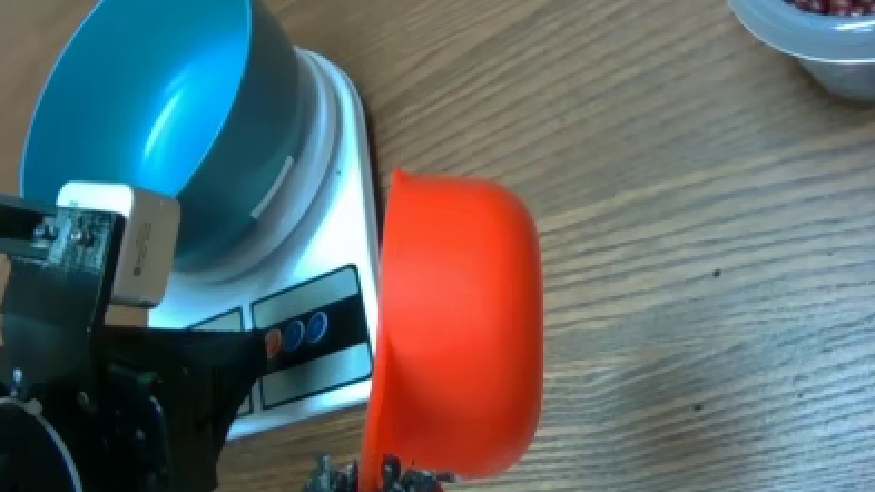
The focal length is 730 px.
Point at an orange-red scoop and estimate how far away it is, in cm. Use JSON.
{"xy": [457, 328], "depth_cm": 12.1}
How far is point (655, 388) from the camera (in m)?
0.274
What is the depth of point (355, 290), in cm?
34.3
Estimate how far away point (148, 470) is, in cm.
25.3
